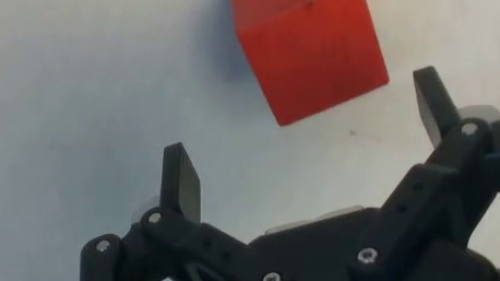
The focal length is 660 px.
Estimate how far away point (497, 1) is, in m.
0.305
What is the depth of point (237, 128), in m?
0.344
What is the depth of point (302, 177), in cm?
37.0
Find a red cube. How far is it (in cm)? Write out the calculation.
Position in the image: (306, 30)
Edge pixels: (245, 53), (365, 3)
Size in pixels = √((365 - 245)² + (53 - 3)²) = 130 px
Actual size ≈ 4.7 cm
Depth = focal length · actual size / size in pixels = 660 · 4.7 / 130 = 23.9 cm
